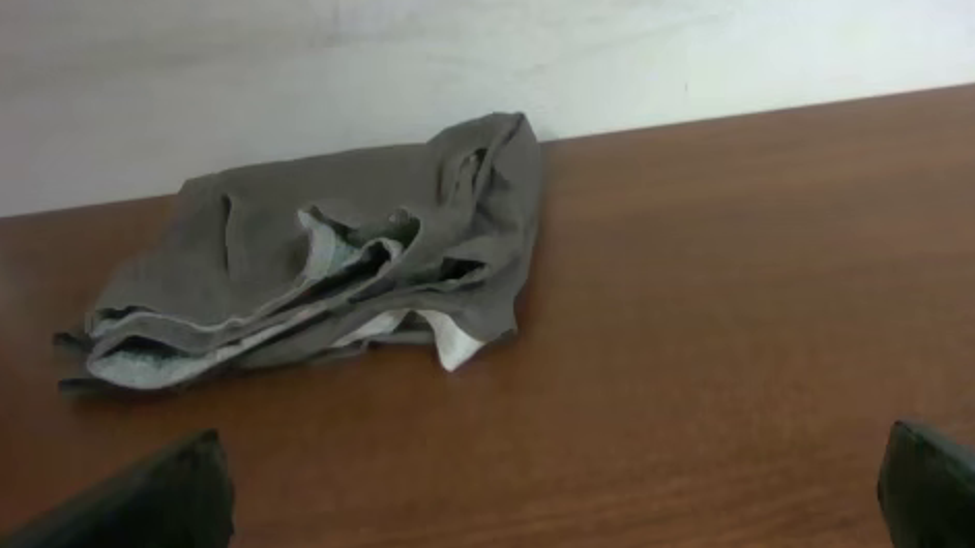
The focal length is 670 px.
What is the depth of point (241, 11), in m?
0.553
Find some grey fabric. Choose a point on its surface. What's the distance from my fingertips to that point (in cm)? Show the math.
Where the fingertips would meet: at (554, 460), depth ≈ 9.5 cm
Grey fabric: at (326, 253), depth ≈ 39.5 cm
Ahead = object depth - fingertip depth = 39.5 - 9.5 = 30.0 cm
Right of the fingertips ≈ -13.8 cm
Down from the fingertips ≈ -1.5 cm
Straight-line distance = √(ahead² + right² + down²) = √(30.0² + (-13.8)² + (-1.5)²) = 33.1 cm
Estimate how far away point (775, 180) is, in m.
0.515
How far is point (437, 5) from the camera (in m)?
0.562
